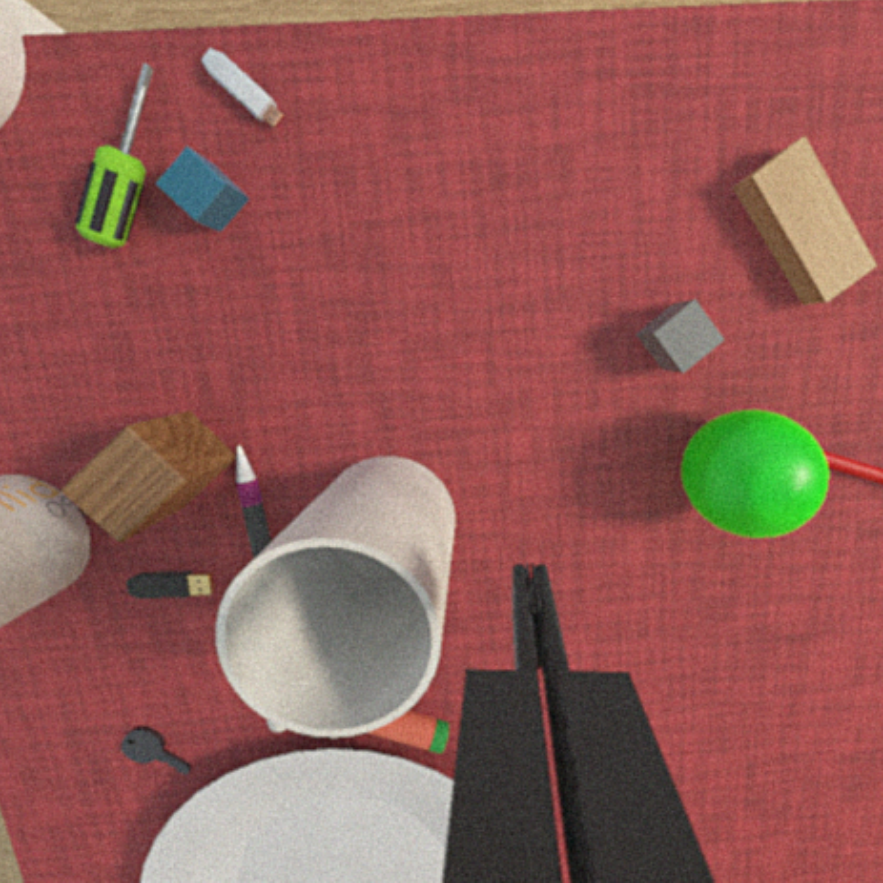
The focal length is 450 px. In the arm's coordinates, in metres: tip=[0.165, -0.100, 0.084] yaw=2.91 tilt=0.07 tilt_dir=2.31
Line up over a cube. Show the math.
Cube: at (679, 336)
Where the gripper would land: (505, 478)
Error right in the picture: about 0.086 m
Error up in the picture: about 0.082 m
Picture right, in the arm's axes = (cos(yaw), sin(yaw)) = (cos(2.91), sin(2.91)) = (-0.973, 0.230)
Picture up, in the arm's axes = (-sin(yaw), cos(yaw)) = (-0.230, -0.973)
Move = error right * picture right + error up * picture up = 0.086 * (-0.973, 0.230) + 0.082 * (-0.230, -0.973) = (-0.103, -0.060) m
Goal = tip + move = (0.165, -0.100) + (-0.103, -0.060) = (0.062, -0.160) m
Distance to move = sqrt((-0.103)^2 + (-0.060)^2) = 0.119 m
Lined up before the move (within 0.02 m)? 0.119 >= 0.02, so no
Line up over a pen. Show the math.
Pen: at (252, 506)
Where the gripper would land: (505, 478)
Error right in the picture: about -0.144 m
Error up in the picture: about -0.012 m
Picture right, in the arm's axes = (cos(yaw), sin(yaw)) = (cos(2.91), sin(2.91)) = (-0.973, 0.230)
Picture up, in the arm's axes = (-sin(yaw), cos(yaw)) = (-0.230, -0.973)
Move = error right * picture right + error up * picture up = -0.144 * (-0.973, 0.230) + (-0.012) * (-0.230, -0.973) = (0.143, -0.021) m
Goal = tip + move = (0.165, -0.100) + (0.143, -0.021) = (0.308, -0.121) m
Distance to move = sqrt(0.143^2 + (-0.021)^2) = 0.145 m
Lined up before the move (within 0.02 m)? 0.145 >= 0.02, so no
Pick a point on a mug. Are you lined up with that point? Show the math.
Mug: at (342, 605)
Where the gripper would land: (505, 478)
Error right in the picture: about -0.088 m
Error up in the picture: about -0.057 m
Picture right, in the arm's axes = (cos(yaw), sin(yaw)) = (cos(2.91), sin(2.91)) = (-0.973, 0.230)
Picture up, in the arm's axes = (-sin(yaw), cos(yaw)) = (-0.230, -0.973)
Move = error right * picture right + error up * picture up = -0.088 * (-0.973, 0.230) + (-0.057) * (-0.230, -0.973) = (0.099, 0.035) m
Goal = tip + move = (0.165, -0.100) + (0.099, 0.035) = (0.264, -0.065) m
Distance to move = sqrt(0.099^2 + 0.035^2) = 0.105 m
Lined up (within 0.02 m)? 0.105 >= 0.02, so no
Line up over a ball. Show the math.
Ball: at (754, 473)
Where the gripper would land: (505, 478)
Error right in the picture: about 0.110 m
Error up in the picture: about 0.020 m
Picture right, in the arm's axes = (cos(yaw), sin(yaw)) = (cos(2.91), sin(2.91)) = (-0.973, 0.230)
Picture up, in the arm's axes = (-sin(yaw), cos(yaw)) = (-0.230, -0.973)
Move = error right * picture right + error up * picture up = 0.110 * (-0.973, 0.230) + 0.020 * (-0.230, -0.973) = (-0.112, 0.006) m
Goal = tip + move = (0.165, -0.100) + (-0.112, 0.006) = (0.053, -0.094) m
Distance to move = sqrt((-0.112)^2 + 0.006^2) = 0.112 m
Lined up before the move (within 0.02 m)? 0.112 >= 0.02, so no
